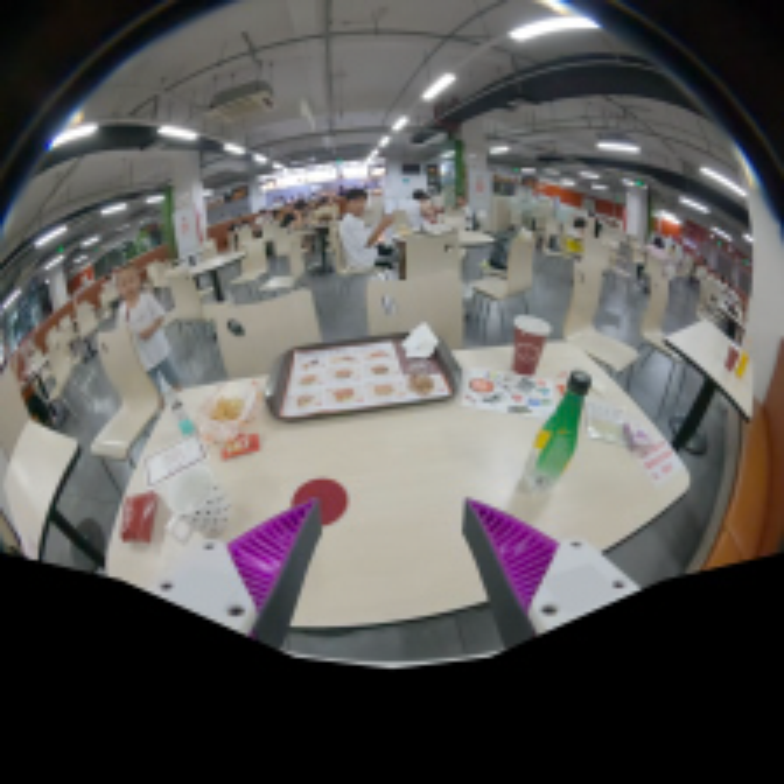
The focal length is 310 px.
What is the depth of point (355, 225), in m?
2.510
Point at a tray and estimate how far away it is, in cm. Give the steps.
Pixel: (278, 383)
Endpoints: (269, 388), (456, 363)
Span in pixels = sqrt((456 - 269)^2 + (388 - 363)^2) = 189 px
Real span ≈ 43.0 cm
Depth = focal length * real span / span in pixels = 310 * 43.0 / 189 = 70.5 cm
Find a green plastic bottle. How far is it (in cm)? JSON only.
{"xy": [554, 449], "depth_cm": 36.3}
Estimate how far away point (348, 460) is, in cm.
51.2
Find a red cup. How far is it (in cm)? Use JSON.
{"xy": [533, 334], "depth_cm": 61.7}
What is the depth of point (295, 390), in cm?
67.7
